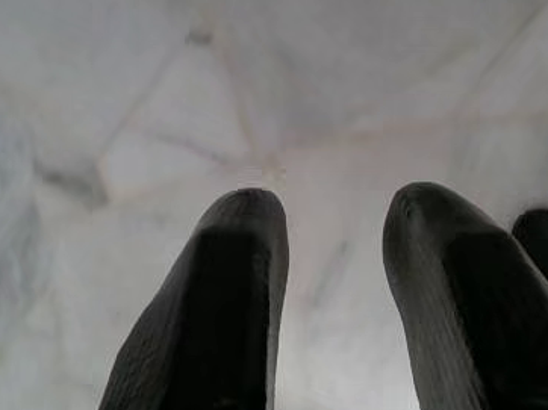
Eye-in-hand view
What's the z-distance of the surface at (96,332) from the camera? Answer in centimeters. 78.0 centimetres.
Between the pale marble floor at pixel (31,32) and the surface at (188,99), how far is it? Answer in centimeters. 26.4 centimetres.
need distance the surface at (96,332) to the surface at (526,62)
Answer in centimeters. 59.3 centimetres.
